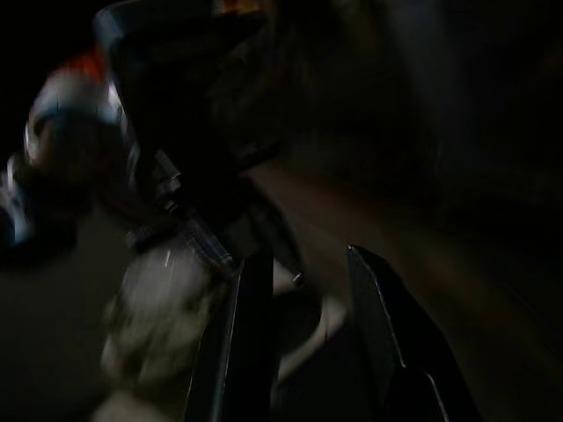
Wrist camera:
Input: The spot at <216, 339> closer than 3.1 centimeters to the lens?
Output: no
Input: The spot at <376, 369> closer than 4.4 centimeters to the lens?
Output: no
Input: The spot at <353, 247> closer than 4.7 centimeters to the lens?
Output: no
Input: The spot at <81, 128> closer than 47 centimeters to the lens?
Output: yes
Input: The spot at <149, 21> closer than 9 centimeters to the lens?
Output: no
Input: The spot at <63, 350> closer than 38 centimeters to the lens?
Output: no
